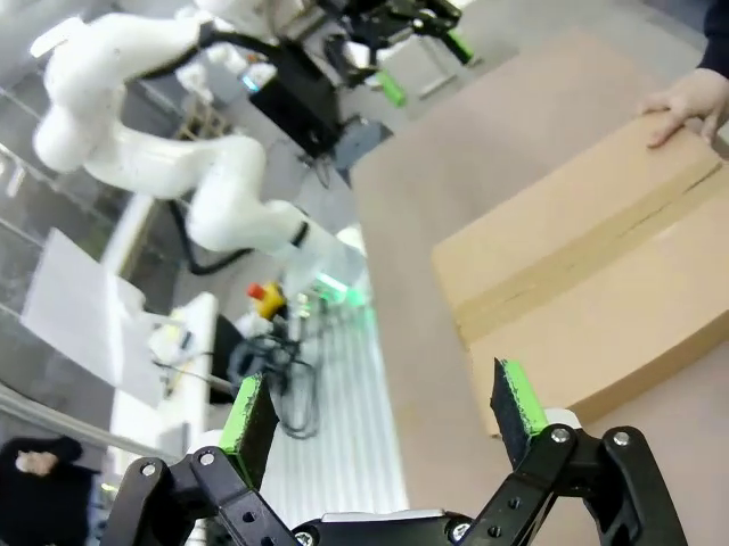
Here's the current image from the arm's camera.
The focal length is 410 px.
Work out how far the spot at pixel (x=166, y=257) is from the box at (x=582, y=284). Report lengths in inches.
136.7 inches
Work out how far the spot at pixel (x=107, y=354) is from the spot at pixel (x=447, y=474). Report lengths in inches.
28.0 inches
Work out how far the spot at pixel (x=441, y=294) is from the spot at pixel (x=196, y=349). Report lengths in inches.
26.7 inches
Work out how far the spot at pixel (x=600, y=250) is from the spot at pixel (x=35, y=390). Report lengths in inches.
120.8 inches
What depth does the camera see the spot at pixel (x=441, y=294) at in inches?
23.2 inches
